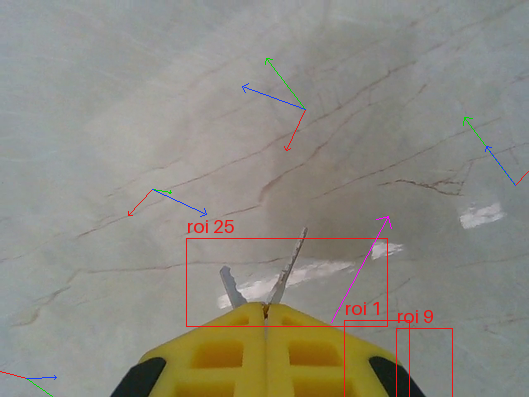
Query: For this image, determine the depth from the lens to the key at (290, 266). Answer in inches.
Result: 4.4 in
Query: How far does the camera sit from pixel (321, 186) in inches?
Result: 3.9 in
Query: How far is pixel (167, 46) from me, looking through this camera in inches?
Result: 3.8 in
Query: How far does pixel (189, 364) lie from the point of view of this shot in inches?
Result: 2.5 in
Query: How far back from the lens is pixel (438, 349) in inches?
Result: 4.3 in
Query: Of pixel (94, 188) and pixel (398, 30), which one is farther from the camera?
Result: pixel (94, 188)
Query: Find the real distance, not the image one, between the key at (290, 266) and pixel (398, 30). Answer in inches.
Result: 3.0 in
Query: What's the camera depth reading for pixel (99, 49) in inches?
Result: 4.0 in
